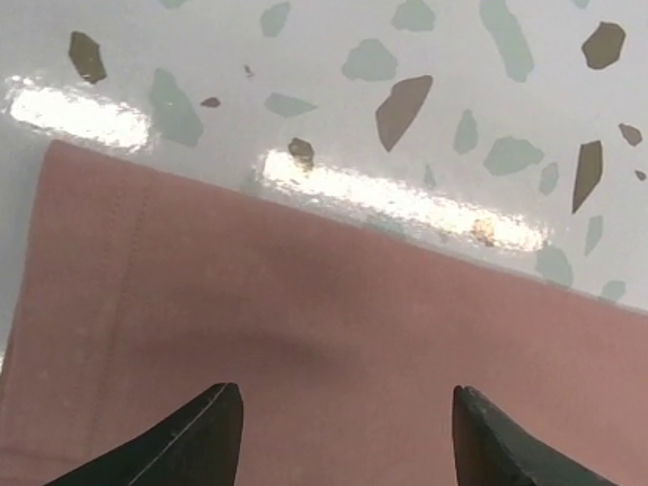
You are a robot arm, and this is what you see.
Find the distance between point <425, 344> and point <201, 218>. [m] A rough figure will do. 0.09 m
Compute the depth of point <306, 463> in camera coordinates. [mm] 201 mm
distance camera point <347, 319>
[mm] 200 mm
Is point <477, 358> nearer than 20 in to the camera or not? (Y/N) Y
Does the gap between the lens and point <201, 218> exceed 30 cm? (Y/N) N
